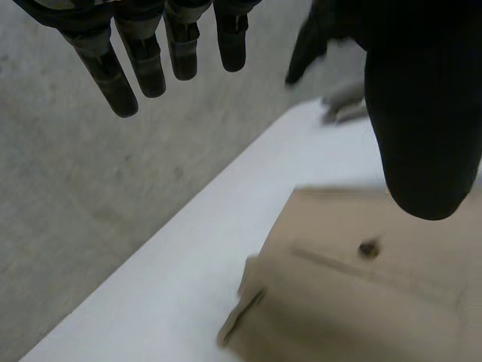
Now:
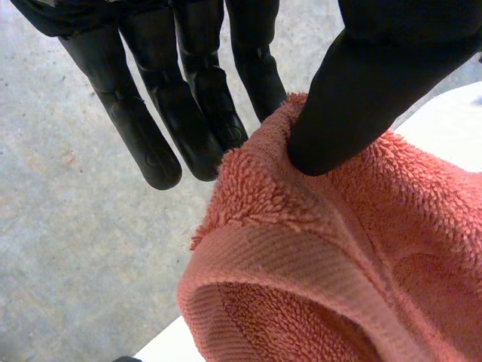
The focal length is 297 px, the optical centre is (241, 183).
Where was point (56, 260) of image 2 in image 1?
out of view
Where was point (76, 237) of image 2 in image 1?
out of view
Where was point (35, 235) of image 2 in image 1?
out of view
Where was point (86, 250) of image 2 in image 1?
out of view
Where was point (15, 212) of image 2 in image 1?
out of view
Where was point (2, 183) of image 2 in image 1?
out of view
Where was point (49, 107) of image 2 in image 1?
out of view
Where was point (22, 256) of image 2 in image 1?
out of view
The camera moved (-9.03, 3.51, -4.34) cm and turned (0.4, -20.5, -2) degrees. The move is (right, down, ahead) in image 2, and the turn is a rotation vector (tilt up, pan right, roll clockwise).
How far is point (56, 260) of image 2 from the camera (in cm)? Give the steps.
In image 1: out of view, so can't triangulate
Estimated depth ≈ 58.6 cm
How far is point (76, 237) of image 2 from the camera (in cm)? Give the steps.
In image 1: out of view, so can't triangulate
Estimated depth ≈ 59.6 cm
